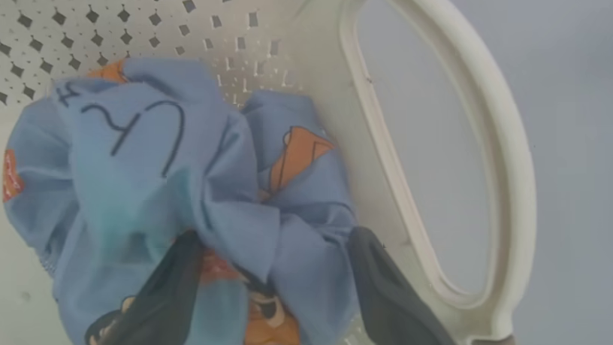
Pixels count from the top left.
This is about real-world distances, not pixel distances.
What's the spatial distance between pixel (569,4) and pixel (584,130)? A rough figure will do. Roughly 15 centimeters
I need to know which of pixel (250,34) and pixel (570,192) is farther from the camera. Pixel (570,192)
Could you check which is nearer to the camera, pixel (10,116) or pixel (569,4)? Pixel (10,116)
how far away is pixel (234,46) from pixel (10,116)
A rough figure will do. Roughly 11 centimeters
Along the viewing direction, how far away is pixel (234,46)? A rough figure will do. Roughly 15 centimeters
What is the Euclidean distance between pixel (570,192) and pixel (250,34)? A rough figure will do. Roughly 33 centimeters
quick q: pixel (517,186) farther from cam than pixel (584,130)? Answer yes or no. No
